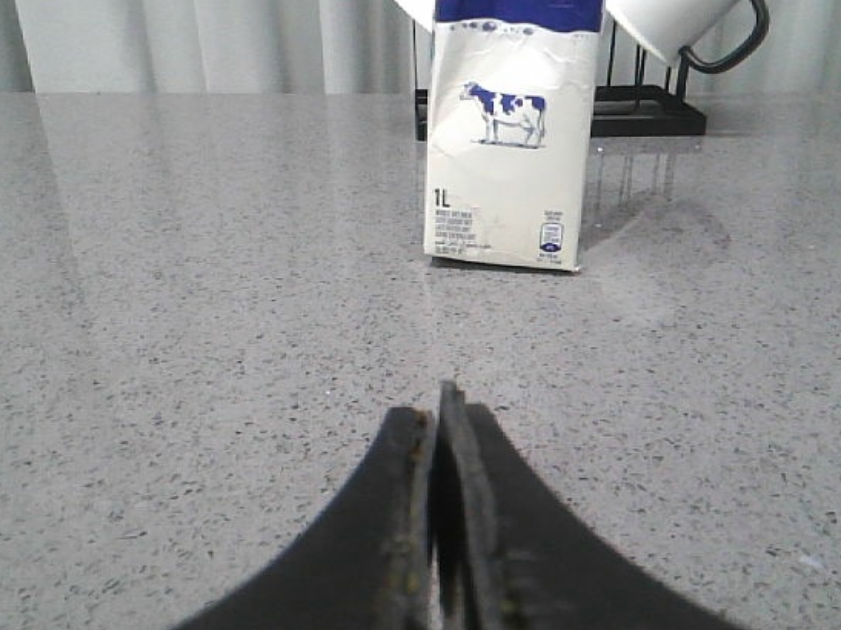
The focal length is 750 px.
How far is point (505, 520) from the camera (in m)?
0.082
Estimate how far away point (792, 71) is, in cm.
75.8
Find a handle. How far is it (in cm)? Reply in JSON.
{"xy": [761, 26], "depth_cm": 52.6}
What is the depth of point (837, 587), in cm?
19.3
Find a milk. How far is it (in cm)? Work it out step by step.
Location: (518, 11)
Opposite edges: (429, 99), (590, 110)
Apparent span = √((590 - 429)² + (110 - 99)²) = 161 px
Physical span ≈ 7.1 cm
Depth = focal length × physical span / apparent span = 750 × 7.1 / 161 = 33.1 cm
